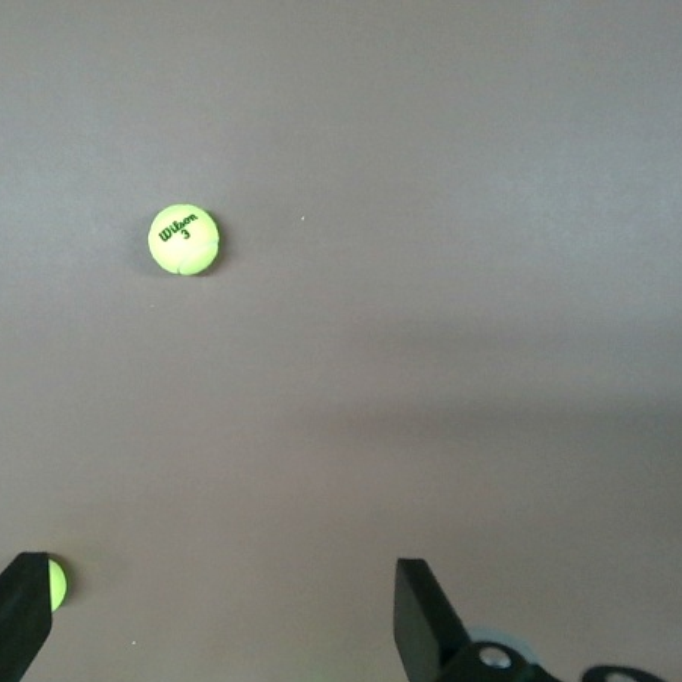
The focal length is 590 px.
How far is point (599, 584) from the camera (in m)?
0.679
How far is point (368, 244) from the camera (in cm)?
61.4
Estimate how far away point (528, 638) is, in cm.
69.3
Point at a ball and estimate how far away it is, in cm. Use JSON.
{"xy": [183, 238], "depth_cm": 55.9}
